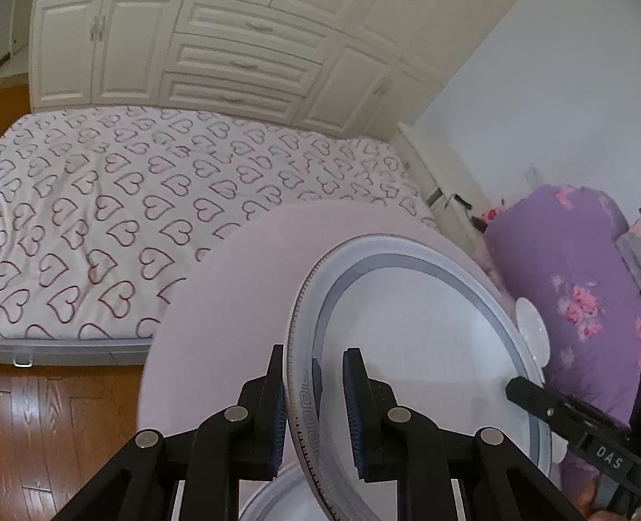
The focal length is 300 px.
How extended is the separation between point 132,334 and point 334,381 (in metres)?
0.67

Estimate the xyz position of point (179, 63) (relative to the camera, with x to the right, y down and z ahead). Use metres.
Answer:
(-0.663, -0.951, 1.133)

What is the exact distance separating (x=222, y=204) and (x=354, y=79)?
1112 mm

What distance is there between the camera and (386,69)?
4.771 feet

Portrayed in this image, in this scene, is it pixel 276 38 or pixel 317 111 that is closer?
pixel 276 38

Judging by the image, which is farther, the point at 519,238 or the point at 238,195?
the point at 238,195

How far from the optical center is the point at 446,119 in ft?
5.56

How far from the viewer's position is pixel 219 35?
1084 mm

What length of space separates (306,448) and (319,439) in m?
0.01

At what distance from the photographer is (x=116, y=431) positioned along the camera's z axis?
0.67 m

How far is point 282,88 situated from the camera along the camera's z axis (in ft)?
4.68

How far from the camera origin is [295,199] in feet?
3.47

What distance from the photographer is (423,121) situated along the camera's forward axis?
182.9 centimetres

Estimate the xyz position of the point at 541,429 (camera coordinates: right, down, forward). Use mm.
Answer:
(160, 118, 153)

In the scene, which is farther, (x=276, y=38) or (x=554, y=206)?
(x=276, y=38)

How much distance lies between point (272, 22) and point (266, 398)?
155.4 centimetres

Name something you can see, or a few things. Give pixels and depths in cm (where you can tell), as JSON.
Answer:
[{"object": "heart-patterned sheet", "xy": [121, 221], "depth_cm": 73.4}, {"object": "purple rolled quilt", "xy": [571, 300], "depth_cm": 52.3}, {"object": "round pink table", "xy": [238, 309]}]

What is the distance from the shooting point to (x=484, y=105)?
1.44 metres
